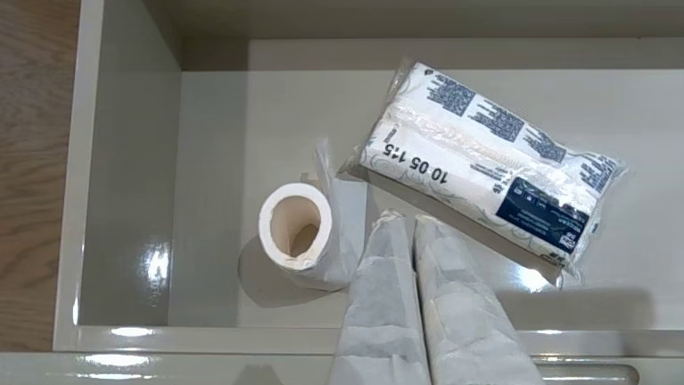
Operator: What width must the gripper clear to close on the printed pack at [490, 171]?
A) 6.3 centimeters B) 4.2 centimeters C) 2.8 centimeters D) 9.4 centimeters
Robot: D
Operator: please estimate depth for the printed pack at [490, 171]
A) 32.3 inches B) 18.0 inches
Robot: B
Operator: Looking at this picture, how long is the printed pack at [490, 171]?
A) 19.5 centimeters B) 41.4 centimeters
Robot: A
